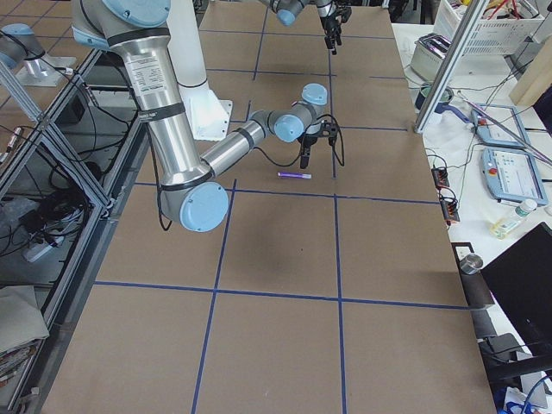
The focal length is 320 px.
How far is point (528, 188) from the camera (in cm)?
136.5
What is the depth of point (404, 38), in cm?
209.1
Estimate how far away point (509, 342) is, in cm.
102.0
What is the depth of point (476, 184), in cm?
140.7
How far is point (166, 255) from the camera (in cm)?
109.3
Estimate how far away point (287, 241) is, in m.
1.125
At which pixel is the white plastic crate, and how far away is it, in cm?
(503, 26), 184.6 cm
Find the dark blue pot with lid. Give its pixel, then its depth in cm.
(443, 105), 163.4 cm
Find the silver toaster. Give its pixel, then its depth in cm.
(430, 50), 173.7 cm
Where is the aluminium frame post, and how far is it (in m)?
(452, 64), 1.155 m
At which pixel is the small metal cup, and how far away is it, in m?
(471, 264), 1.088 m
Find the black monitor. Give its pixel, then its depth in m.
(520, 279), 0.854 m
